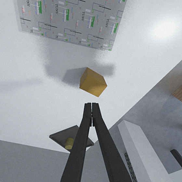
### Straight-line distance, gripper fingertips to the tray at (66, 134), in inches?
Approx. 14.5 in.

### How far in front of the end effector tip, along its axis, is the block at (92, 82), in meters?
Approx. 0.090 m.

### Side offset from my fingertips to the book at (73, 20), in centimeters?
Left 3.4 cm.

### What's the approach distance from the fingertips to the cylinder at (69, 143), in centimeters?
Approx. 12.5 cm.

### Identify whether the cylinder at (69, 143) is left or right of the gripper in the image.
Left.

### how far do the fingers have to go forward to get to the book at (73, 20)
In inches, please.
Approx. 5.3 in.

